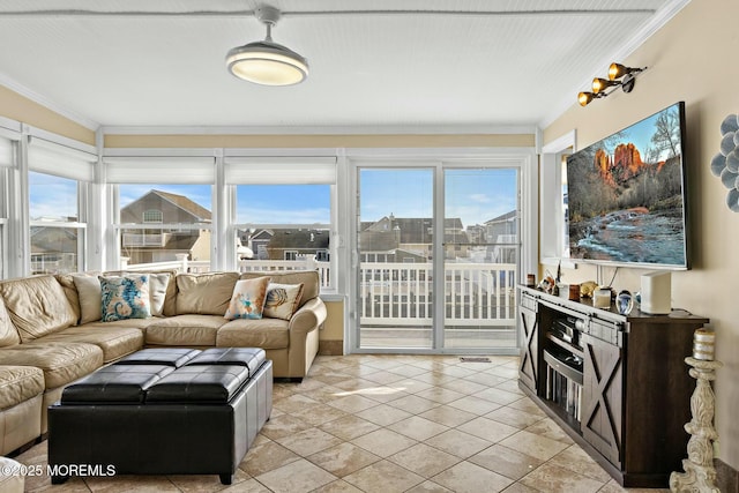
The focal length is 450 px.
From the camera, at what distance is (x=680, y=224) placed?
2.27 meters

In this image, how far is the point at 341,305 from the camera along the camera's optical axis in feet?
16.1

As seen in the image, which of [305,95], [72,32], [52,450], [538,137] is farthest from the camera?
[538,137]

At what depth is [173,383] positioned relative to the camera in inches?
90.1

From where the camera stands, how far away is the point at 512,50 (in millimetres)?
2996

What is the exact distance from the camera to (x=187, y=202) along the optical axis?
507cm

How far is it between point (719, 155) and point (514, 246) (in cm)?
302

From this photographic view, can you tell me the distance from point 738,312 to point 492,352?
120 inches

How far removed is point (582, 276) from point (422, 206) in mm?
1862

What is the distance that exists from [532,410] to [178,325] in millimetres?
2941

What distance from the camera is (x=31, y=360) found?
9.02 ft

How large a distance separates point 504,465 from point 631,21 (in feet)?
8.55

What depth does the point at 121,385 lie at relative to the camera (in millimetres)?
2277

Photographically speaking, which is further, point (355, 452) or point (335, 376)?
point (335, 376)

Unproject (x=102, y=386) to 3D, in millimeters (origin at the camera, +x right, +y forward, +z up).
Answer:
(-1334, 2268, -697)

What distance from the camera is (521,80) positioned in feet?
11.7

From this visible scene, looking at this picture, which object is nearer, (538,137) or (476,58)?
(476,58)

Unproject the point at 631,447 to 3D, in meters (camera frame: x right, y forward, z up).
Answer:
(1.29, 2.24, -0.99)

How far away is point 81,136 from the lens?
4.68m

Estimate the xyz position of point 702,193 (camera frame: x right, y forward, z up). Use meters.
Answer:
(1.64, 2.24, 0.26)

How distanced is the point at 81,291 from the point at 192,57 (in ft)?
7.70

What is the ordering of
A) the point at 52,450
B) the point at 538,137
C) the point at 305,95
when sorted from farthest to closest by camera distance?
1. the point at 538,137
2. the point at 305,95
3. the point at 52,450

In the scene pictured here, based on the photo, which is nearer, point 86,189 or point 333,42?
point 333,42
